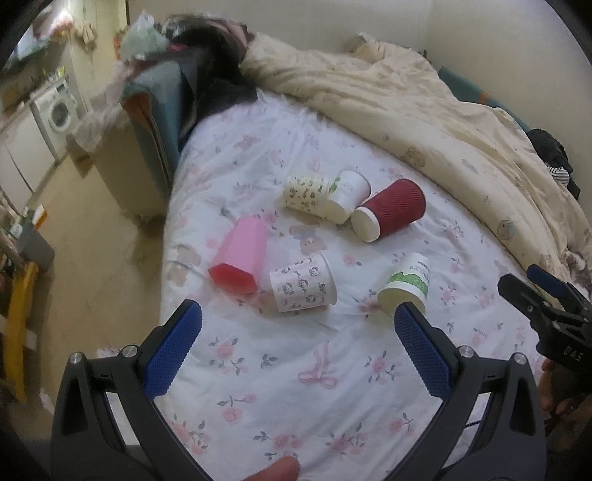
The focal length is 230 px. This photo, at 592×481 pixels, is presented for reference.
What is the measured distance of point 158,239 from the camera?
2.777ft

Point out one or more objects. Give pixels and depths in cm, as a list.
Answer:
- bed [296,389]: 22.5 cm
- pink faceted cup [239,257]: 26.5 cm
- ribbed dark red cup [390,215]: 33.8 cm
- cartoon-print paper cup [302,289]: 25.3 cm
- cream patterned cup [305,192]: 34.9 cm
- white cup [346,196]: 35.2 cm

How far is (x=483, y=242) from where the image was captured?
373mm

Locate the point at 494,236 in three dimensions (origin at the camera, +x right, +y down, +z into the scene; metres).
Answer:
(0.458, -0.001, 0.385)

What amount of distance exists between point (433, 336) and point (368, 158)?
51.1cm

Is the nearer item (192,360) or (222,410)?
(222,410)

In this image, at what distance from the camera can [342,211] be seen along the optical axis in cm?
35.0

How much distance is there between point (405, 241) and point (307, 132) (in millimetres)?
357

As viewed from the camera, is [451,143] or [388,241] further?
[451,143]

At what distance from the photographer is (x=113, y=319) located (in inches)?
24.90

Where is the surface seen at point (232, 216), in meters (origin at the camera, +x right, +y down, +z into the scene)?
(-0.105, -0.034, 0.359)

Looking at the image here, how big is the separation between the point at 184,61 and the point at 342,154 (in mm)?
469

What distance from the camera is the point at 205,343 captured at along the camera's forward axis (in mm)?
239

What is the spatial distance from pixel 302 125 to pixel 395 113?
0.883 feet

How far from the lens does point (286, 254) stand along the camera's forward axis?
338 mm

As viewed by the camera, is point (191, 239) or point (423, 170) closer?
point (191, 239)

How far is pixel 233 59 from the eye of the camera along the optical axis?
741 millimetres

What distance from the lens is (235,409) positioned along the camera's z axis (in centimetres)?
19.5
